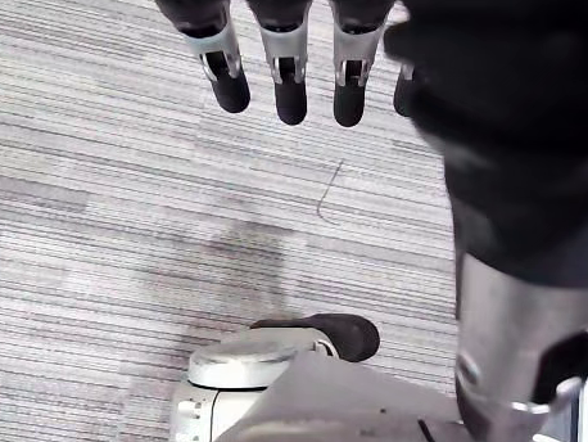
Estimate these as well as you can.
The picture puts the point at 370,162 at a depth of 60.1 cm.
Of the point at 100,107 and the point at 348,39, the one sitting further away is the point at 100,107.
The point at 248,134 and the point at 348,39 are 45.2 cm apart.
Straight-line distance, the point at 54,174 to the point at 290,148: 33.0 cm.
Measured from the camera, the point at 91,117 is 59.2 cm away.
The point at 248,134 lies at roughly 60.1 cm from the camera.
